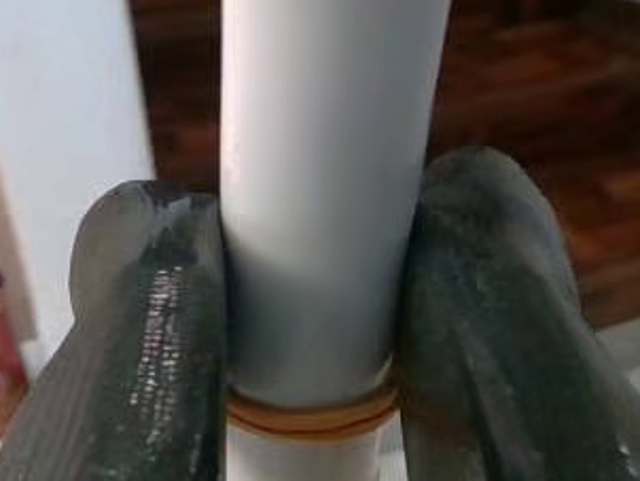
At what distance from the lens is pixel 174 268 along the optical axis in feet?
0.242

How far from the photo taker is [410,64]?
0.076 metres

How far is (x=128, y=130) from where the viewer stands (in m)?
0.847

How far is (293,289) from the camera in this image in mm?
84

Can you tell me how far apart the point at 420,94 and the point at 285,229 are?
0.018m

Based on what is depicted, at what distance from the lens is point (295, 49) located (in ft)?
0.238

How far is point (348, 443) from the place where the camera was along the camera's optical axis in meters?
0.099

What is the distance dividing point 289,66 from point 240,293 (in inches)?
0.94

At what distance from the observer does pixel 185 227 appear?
0.081 metres

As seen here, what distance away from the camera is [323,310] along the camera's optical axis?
0.280ft

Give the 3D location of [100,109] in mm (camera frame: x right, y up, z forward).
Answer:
(-215, 129, 831)

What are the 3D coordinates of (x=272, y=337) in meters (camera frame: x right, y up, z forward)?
(-0.005, -0.010, 0.087)

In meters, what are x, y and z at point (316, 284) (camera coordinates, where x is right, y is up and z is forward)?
(0.000, -0.004, 0.084)

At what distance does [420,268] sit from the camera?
0.281 ft

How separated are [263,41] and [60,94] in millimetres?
789
